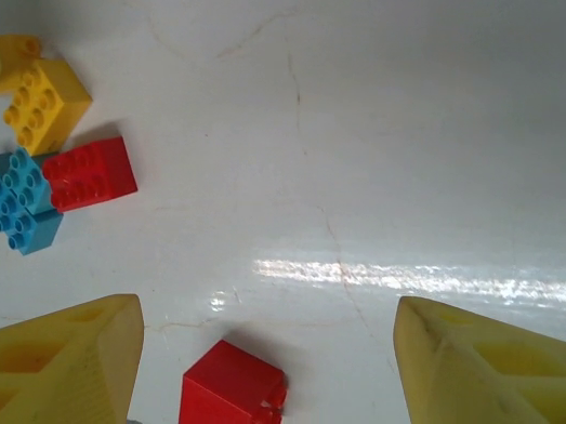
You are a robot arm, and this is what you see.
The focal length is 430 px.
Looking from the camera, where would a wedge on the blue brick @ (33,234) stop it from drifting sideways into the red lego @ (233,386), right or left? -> Right
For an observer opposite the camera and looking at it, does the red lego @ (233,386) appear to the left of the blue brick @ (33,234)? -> Yes
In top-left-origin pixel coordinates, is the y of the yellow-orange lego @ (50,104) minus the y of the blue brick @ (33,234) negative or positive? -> Negative
